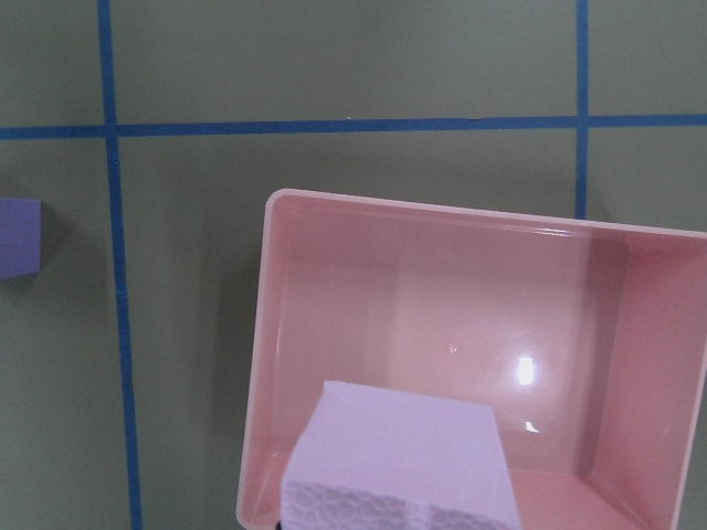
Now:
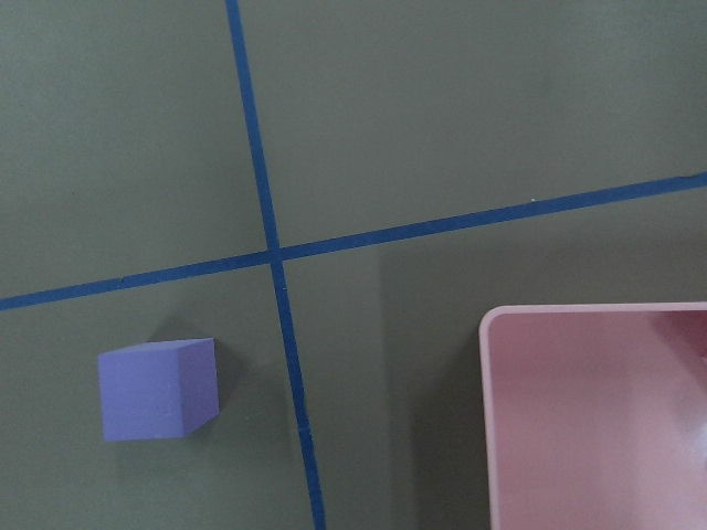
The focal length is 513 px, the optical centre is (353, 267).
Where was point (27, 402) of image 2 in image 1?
out of view
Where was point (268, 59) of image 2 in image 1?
out of view
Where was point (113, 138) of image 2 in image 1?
out of view
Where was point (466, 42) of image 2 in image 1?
out of view
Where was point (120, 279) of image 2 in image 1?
out of view
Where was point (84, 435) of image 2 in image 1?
out of view
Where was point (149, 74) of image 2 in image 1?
out of view
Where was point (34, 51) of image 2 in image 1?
out of view
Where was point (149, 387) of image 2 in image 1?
out of view
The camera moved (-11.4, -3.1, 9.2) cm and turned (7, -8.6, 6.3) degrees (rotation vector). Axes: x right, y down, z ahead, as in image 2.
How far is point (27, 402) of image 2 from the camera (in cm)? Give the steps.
Same point in image 1: out of view, so can't triangulate
Estimated depth ~ 39.4 cm
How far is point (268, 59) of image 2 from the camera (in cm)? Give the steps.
Same point in image 1: out of view, so can't triangulate
Estimated depth ~ 37.9 cm
